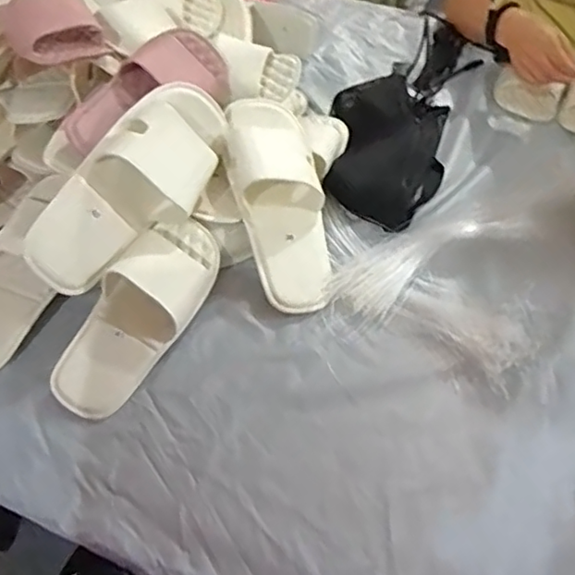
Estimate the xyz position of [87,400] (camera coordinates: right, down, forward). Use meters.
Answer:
(-0.217, 0.123, 0.646)

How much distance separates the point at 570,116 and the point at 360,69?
331 mm

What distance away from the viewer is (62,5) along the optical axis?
752 mm

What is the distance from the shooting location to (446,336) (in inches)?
26.97

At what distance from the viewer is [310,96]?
0.943 metres

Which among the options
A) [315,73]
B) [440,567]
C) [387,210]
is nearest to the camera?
[440,567]

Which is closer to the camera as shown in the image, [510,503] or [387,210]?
[510,503]

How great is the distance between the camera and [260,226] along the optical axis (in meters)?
0.735

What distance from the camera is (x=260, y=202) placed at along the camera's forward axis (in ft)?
2.431

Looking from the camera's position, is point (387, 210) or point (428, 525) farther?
point (387, 210)

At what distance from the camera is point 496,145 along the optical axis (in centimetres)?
86.6

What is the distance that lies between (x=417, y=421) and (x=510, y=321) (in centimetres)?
17.5

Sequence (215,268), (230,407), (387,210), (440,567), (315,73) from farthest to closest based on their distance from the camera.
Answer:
1. (315,73)
2. (387,210)
3. (215,268)
4. (230,407)
5. (440,567)

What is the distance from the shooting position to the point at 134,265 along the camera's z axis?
0.652 meters

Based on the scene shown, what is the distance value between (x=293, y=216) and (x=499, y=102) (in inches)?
16.35

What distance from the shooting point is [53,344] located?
680mm

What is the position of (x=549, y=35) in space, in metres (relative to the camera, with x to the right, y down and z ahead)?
(0.354, -0.340, 0.807)

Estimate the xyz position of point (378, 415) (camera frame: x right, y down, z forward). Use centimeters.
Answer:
(9.6, 13.5, 62.7)

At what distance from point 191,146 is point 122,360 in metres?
0.254

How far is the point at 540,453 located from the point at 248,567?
320mm

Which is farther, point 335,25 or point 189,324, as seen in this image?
point 335,25

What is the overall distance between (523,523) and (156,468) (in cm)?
37.2

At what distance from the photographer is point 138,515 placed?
59.8 centimetres
